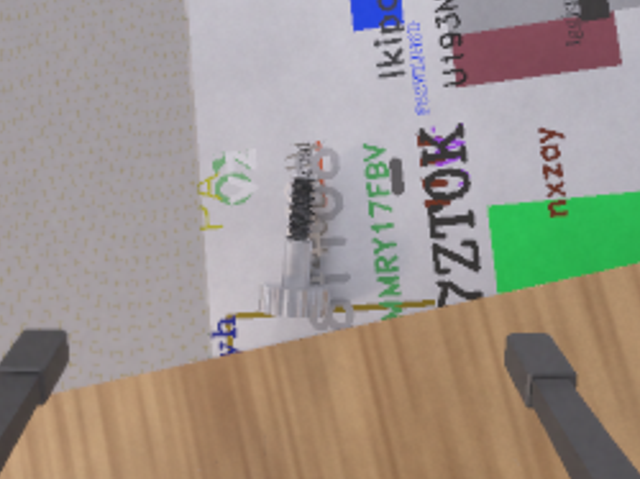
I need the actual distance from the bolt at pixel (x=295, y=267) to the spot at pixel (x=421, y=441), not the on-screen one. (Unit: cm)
Around 5.8 cm
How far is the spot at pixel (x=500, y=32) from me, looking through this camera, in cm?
Around 20.9 cm
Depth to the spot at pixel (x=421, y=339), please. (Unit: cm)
Around 21.5 cm
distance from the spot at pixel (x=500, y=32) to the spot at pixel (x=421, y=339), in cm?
Around 8.8 cm
